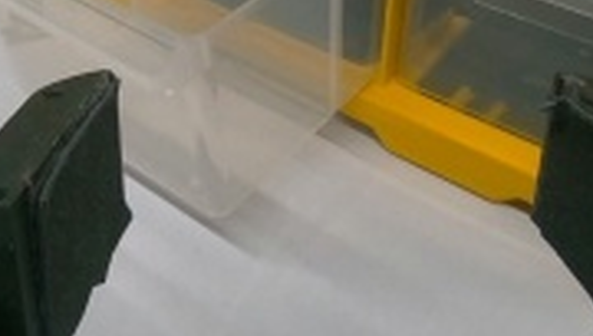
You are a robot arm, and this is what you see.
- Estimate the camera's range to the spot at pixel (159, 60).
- 19.1 cm
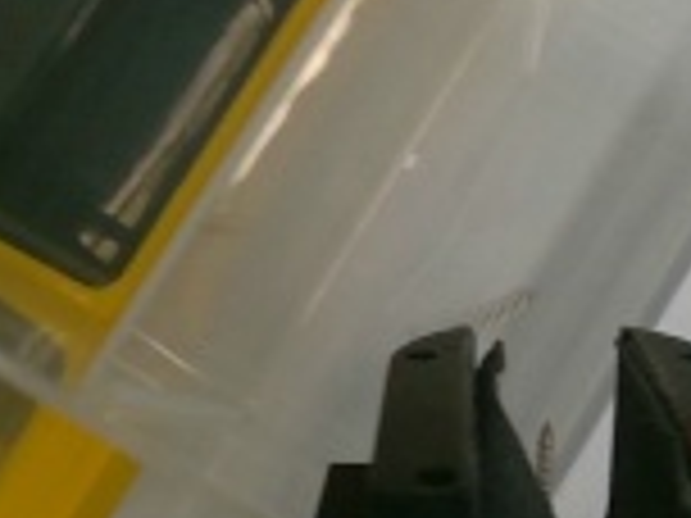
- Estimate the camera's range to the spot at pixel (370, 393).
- 20.3 cm
